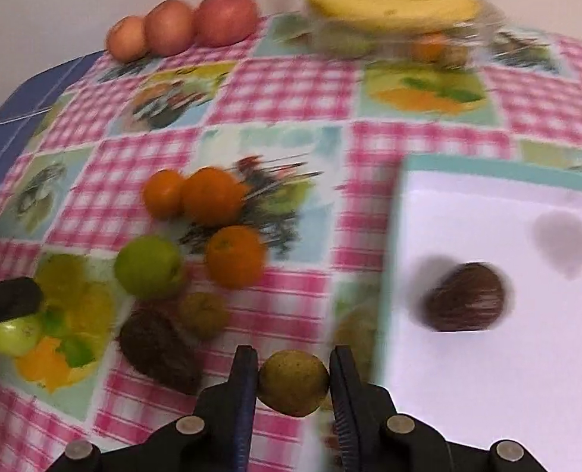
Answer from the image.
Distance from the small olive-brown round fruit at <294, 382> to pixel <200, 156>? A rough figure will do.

Straight line: 213 millimeters.

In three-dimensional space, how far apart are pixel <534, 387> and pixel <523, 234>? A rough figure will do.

My estimate is 92 millimeters.

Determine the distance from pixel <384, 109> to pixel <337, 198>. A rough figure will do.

I get 91 millimeters.

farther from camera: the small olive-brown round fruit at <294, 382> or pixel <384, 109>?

Pixel <384, 109>, by depth.

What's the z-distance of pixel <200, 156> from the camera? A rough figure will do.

That's 278 millimeters.

